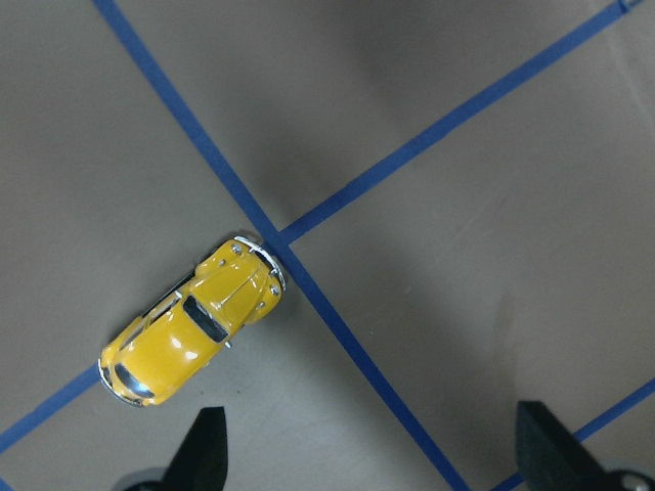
the yellow beetle car width estimate:
4.5 cm.
